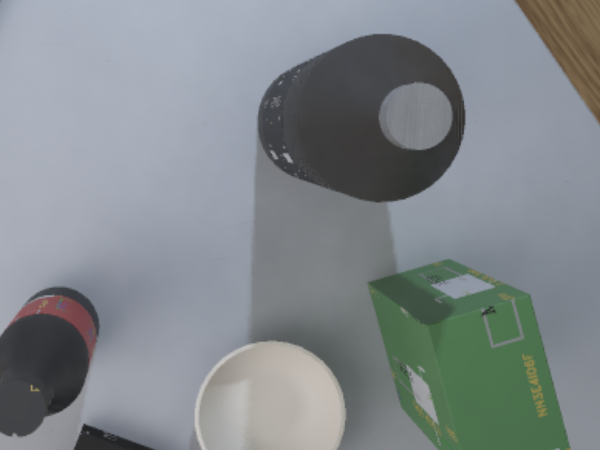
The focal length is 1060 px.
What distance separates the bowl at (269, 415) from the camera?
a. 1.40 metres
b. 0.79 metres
b. 0.79 metres

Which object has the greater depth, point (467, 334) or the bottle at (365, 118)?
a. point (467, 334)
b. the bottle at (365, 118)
a. point (467, 334)

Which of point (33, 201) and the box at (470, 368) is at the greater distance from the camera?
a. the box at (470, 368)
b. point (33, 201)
b. point (33, 201)

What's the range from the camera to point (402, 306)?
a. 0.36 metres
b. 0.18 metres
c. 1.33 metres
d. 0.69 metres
d. 0.69 metres

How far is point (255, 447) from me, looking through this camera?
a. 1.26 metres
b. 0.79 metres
b. 0.79 metres

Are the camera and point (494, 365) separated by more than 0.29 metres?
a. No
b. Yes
b. Yes

